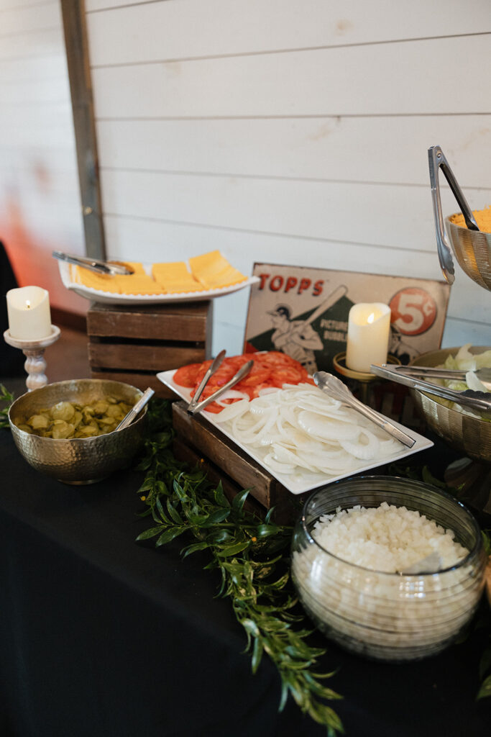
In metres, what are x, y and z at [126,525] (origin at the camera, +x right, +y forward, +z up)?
(-0.17, 0.75, -0.22)

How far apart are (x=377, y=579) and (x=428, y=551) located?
10cm

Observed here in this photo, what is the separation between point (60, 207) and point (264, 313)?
3.84 feet

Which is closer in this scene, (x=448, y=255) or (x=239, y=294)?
(x=448, y=255)

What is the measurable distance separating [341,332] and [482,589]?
71 centimetres

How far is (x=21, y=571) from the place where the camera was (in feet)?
2.52

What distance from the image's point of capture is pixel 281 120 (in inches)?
54.5

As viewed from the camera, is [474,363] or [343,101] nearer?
[474,363]

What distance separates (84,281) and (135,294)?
0.11 metres

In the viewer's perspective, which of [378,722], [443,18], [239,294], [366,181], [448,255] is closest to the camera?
[378,722]

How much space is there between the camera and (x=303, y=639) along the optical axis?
0.57m

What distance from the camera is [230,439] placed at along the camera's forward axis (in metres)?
0.79

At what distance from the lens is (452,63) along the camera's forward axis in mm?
1111

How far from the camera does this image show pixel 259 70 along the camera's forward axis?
1.38 m

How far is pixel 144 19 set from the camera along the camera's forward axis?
1530mm

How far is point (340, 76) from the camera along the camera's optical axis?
1263mm

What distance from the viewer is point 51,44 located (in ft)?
5.78

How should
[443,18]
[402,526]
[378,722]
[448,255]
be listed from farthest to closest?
[443,18] > [448,255] > [402,526] > [378,722]

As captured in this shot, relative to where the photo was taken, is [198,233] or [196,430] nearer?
[196,430]

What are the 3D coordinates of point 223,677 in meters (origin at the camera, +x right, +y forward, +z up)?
(-0.02, 0.57, -0.34)

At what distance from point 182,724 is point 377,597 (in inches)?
11.7

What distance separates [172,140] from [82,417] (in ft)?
3.53

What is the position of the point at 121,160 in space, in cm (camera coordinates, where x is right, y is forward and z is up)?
(-41, 174, 69)
